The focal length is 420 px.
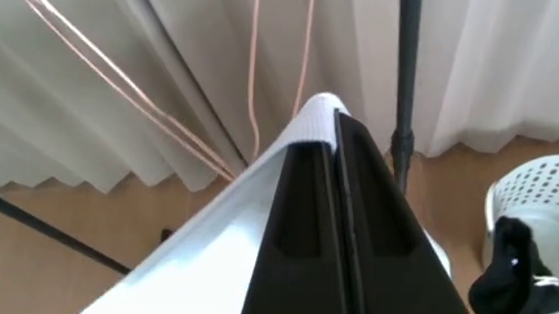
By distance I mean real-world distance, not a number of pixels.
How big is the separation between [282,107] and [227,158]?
0.28 meters

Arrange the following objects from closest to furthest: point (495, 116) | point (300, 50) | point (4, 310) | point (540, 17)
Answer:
point (540, 17)
point (300, 50)
point (495, 116)
point (4, 310)

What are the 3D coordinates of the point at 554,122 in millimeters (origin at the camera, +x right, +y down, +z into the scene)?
(853, -105, 1246)

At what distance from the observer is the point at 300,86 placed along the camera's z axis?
1.09 m

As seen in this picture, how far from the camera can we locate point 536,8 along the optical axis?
83.2 cm

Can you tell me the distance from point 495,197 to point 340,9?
59.4 centimetres

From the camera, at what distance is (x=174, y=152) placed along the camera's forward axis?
133.4 cm

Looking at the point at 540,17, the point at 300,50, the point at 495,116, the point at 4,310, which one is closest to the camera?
the point at 540,17

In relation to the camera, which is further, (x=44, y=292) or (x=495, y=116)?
(x=44, y=292)

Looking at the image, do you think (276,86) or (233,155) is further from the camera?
(233,155)

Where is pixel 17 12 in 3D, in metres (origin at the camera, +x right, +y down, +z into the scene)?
(-0.549, -0.304, 0.883)

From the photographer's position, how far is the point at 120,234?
5.183ft

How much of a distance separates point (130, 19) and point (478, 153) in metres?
1.19

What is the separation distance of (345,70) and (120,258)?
106.1 cm

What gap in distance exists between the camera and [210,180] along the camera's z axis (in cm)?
155.2

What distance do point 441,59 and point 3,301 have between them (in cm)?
168.3

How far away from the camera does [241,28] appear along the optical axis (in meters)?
0.94

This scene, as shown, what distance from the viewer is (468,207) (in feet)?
4.43

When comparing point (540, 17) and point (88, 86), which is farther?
point (88, 86)

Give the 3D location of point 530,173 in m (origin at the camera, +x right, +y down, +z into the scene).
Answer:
(0.659, 0.043, 1.065)

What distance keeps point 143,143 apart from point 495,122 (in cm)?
108.5

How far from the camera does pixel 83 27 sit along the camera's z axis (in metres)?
0.90

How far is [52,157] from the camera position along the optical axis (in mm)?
1389
